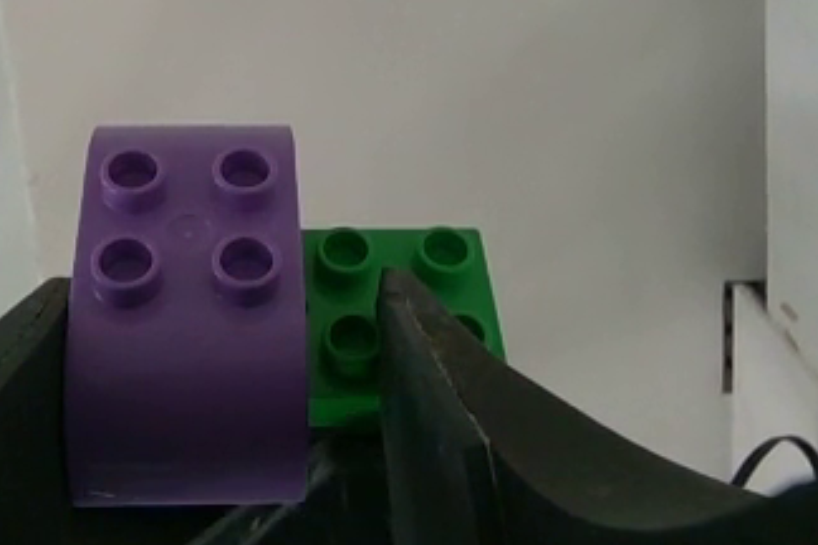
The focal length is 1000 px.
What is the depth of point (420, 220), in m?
0.773
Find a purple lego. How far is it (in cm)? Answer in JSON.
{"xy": [190, 367], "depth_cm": 12.4}
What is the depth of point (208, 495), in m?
0.129
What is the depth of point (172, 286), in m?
0.133
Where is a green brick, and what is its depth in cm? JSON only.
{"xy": [347, 261], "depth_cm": 15.4}
